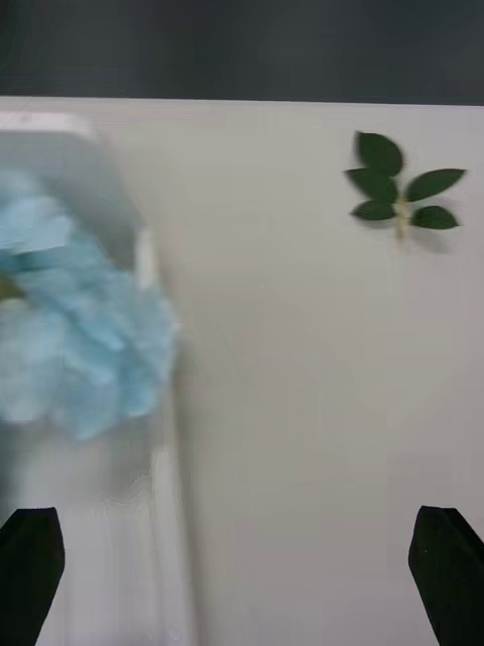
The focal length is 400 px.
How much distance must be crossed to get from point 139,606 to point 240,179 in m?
0.354

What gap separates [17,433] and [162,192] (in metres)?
0.235

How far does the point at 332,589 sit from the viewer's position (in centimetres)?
26.8

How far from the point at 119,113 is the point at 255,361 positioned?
28.8 cm

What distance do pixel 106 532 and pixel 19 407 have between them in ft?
0.401

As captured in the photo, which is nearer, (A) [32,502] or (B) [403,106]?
(A) [32,502]

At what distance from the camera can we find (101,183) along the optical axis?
0.261 m

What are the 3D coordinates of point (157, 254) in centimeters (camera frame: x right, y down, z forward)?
(-7.1, -5.9, 34.2)

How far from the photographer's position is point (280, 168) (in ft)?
1.321

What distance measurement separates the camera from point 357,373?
33.1cm

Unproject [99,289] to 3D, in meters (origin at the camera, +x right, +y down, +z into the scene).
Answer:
(-0.077, -0.019, 0.217)

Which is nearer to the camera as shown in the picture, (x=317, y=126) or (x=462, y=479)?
(x=462, y=479)

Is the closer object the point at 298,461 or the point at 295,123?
the point at 298,461

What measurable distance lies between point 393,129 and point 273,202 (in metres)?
0.192

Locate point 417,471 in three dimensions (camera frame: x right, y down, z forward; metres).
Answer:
(0.140, 0.117, 0.308)

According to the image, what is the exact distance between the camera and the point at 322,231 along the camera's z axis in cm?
38.0

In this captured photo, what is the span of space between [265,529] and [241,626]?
59 mm

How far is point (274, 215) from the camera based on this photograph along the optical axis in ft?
1.241

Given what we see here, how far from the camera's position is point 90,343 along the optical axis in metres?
0.197

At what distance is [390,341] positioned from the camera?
34.8cm

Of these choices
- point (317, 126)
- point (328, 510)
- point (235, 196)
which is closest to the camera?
point (328, 510)

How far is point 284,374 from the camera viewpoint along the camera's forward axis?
0.320 m

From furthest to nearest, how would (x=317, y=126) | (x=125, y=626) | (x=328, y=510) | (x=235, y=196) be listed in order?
(x=317, y=126), (x=235, y=196), (x=328, y=510), (x=125, y=626)
